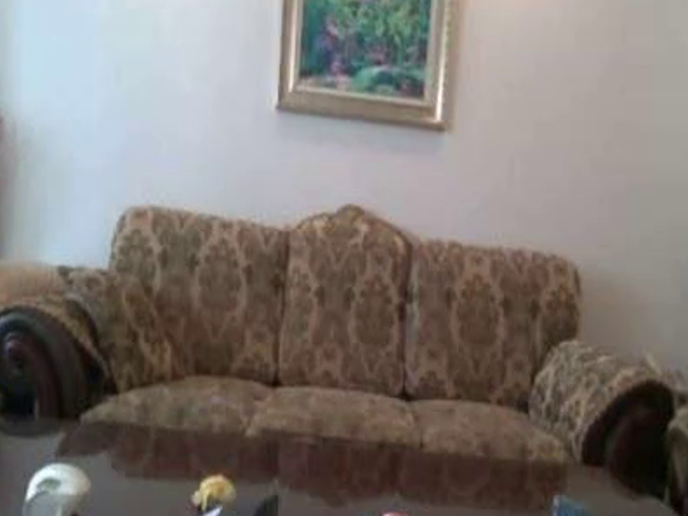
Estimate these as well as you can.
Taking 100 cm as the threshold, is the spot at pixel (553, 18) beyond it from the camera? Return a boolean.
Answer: true
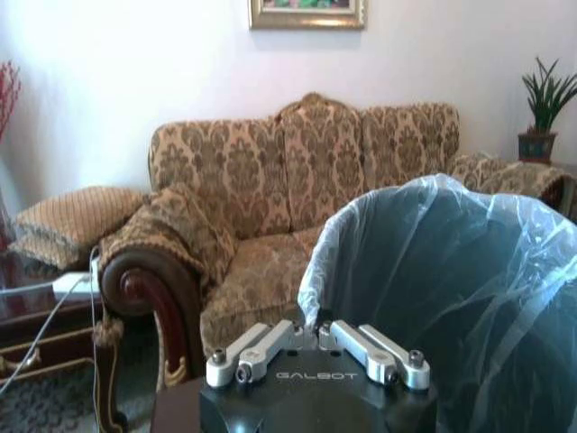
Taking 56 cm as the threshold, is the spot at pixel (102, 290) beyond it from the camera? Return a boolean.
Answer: true
